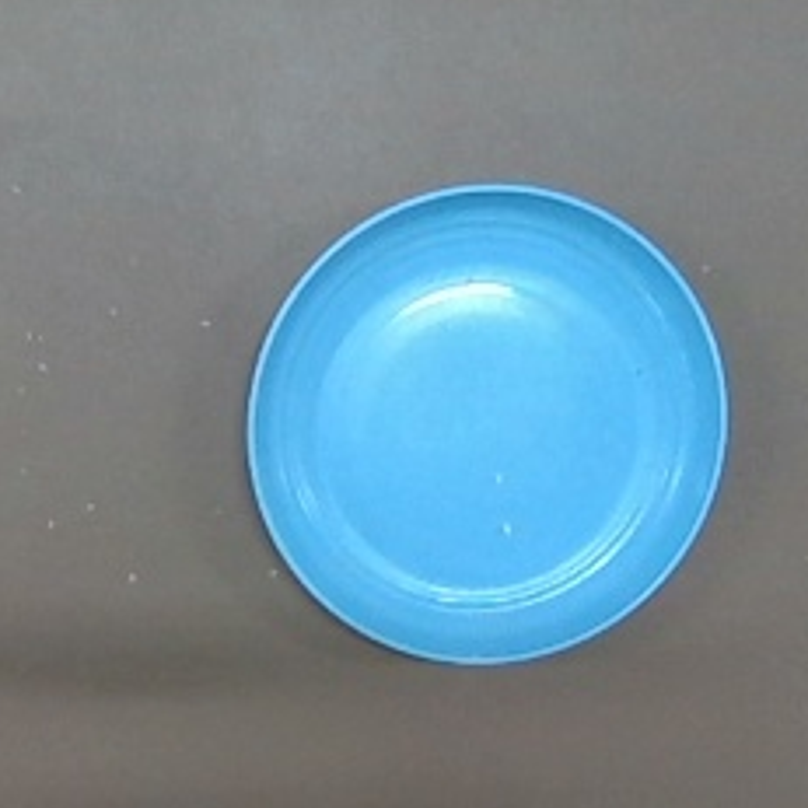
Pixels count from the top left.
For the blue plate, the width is 0.198 meters.
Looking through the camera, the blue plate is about 0.578 meters away.
